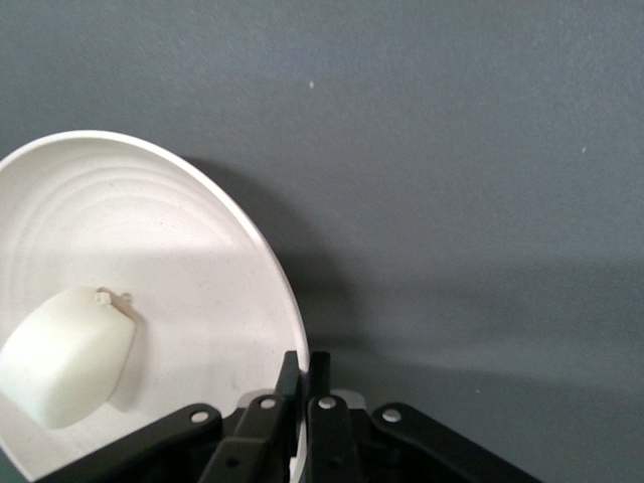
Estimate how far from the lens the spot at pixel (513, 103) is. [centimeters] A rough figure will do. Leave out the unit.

15

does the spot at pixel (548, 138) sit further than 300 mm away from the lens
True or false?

false

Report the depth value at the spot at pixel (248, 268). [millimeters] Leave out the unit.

157

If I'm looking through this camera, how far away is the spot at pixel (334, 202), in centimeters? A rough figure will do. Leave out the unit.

17

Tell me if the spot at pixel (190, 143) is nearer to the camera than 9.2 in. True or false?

true

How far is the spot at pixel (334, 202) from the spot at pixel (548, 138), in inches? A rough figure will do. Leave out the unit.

4

